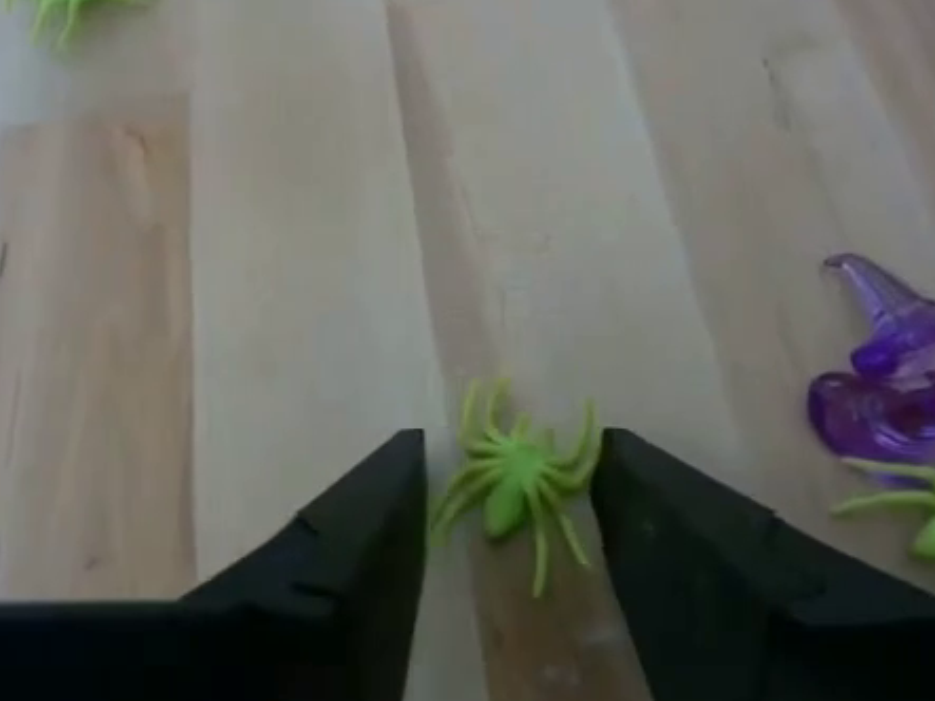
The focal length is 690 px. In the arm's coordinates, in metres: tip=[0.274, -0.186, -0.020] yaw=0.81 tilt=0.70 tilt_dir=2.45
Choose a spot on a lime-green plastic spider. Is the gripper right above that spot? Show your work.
Lime-green plastic spider: pixel (516, 478)
Going straight down, the gripper lands at: (516, 461)
Offset right in the image ~ 0.000 m
Offset up in the image ~ -0.003 m
Image right, in the arm's axes = (cos(yaw), sin(yaw)) = (cos(0.81), sin(0.81)) = (0.689, 0.724)
Image up, in the arm's axes = (-sin(yaw), cos(yaw)) = (-0.724, 0.689)
Move = offset right * image right + offset up * image up = 0.000 * (0.689, 0.724) + (-0.003) * (-0.724, 0.689) = (0.002, -0.002) m
New position = tip + move = (0.274, -0.186) + (0.002, -0.002) = (0.276, -0.188) m
Length of the move = sqrt(0.002**2 + (-0.002)**2) = 0.003 m
Lined up (within 0.02 m)? 0.003 < 0.02, so yes
